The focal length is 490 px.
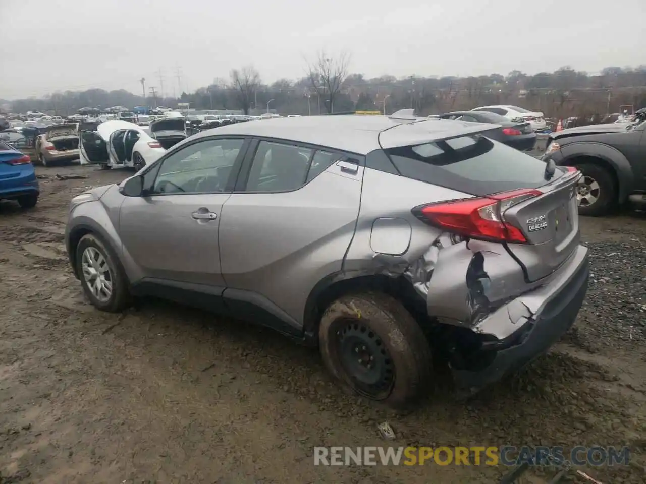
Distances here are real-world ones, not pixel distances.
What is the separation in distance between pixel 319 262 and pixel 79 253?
2.74 metres

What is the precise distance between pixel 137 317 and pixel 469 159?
120 inches

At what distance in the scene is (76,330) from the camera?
407cm

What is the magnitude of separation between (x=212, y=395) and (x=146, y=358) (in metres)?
0.77

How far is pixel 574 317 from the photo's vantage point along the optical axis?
9.34ft

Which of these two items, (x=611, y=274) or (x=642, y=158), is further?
(x=642, y=158)

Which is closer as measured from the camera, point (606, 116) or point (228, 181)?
point (228, 181)

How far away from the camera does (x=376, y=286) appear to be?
2734mm

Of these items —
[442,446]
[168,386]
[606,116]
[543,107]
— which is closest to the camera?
[442,446]

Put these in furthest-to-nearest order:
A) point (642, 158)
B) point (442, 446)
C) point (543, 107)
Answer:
point (543, 107), point (642, 158), point (442, 446)

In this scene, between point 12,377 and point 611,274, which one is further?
point 611,274

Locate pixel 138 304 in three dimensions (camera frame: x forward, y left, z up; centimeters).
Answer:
(443, 166, -56)

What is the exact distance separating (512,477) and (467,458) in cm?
23

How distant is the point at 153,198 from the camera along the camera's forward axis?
379 centimetres

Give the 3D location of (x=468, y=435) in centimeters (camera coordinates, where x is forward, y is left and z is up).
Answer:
(267, -79, -105)

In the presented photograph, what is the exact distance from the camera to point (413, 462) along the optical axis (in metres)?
2.50

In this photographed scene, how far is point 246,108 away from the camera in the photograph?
52.8 m

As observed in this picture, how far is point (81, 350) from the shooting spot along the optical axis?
3.74 meters

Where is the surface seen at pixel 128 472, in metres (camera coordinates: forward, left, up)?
(2.49, 0.98, -1.16)

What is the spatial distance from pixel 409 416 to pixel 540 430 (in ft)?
2.30

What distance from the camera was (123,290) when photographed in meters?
4.20

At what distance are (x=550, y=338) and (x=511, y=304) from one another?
1.16 ft

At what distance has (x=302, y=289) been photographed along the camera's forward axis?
295 cm
